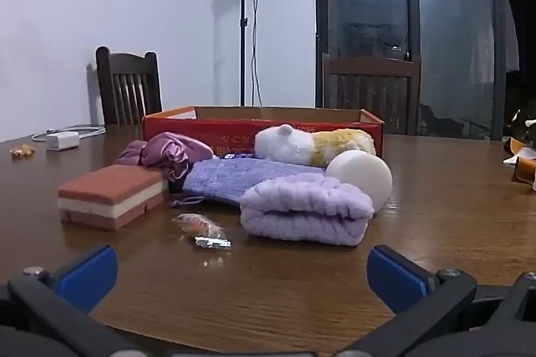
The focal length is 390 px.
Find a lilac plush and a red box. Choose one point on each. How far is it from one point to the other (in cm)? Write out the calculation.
Lilac plush: at (315, 207), depth ≈ 27.9 cm
Red box: at (226, 128), depth ≈ 50.2 cm
Offset across the image ≈ 10.7 cm
Depth offset = 50.2 − 27.9 = 22.3 cm
Straight-line distance = √(offset across the image² + depth offset²) = √(10.7² + 22.3²) = 24.7 cm
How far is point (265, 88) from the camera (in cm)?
220.1
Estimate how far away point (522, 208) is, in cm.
33.9
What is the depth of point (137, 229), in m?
0.317
